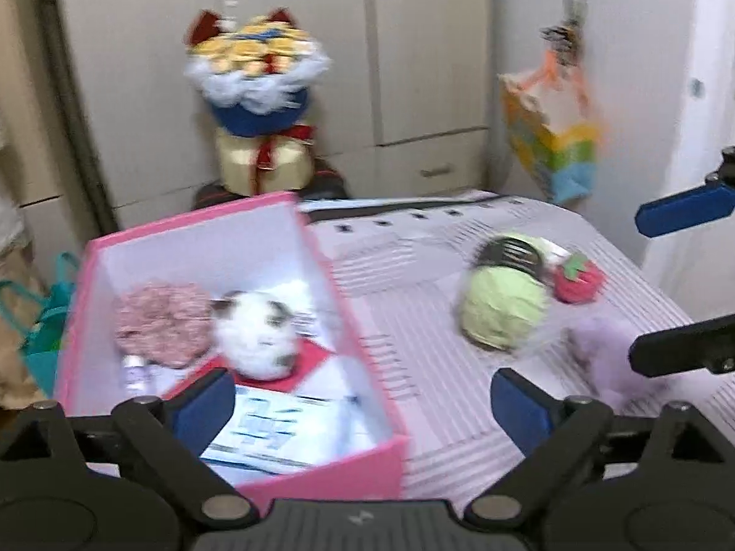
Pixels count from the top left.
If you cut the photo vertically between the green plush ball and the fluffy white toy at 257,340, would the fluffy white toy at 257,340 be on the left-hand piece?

Yes.

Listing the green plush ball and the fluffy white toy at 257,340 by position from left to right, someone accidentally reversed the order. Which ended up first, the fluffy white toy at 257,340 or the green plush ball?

The green plush ball.

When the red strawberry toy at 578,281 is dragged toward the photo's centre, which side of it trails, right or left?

Right.

